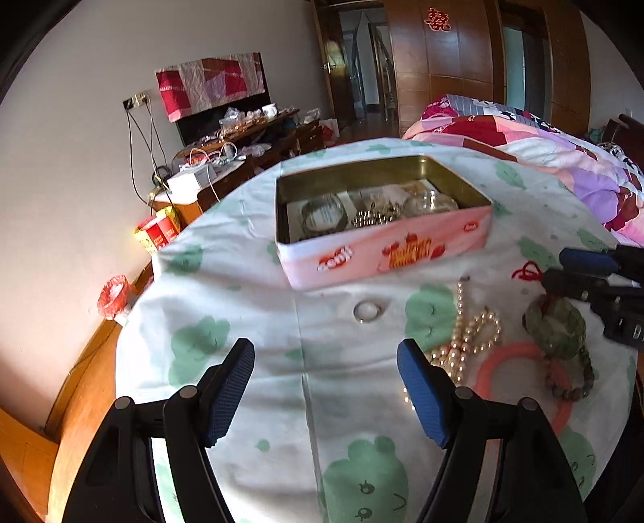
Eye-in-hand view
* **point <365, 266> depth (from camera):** 19.4 centimeters.
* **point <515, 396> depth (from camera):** 10.5 centimeters.
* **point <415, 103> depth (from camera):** 224.1 centimeters.
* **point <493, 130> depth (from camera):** 58.9 centimeters.
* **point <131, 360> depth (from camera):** 16.2 centimeters.
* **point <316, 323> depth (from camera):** 17.4 centimeters.
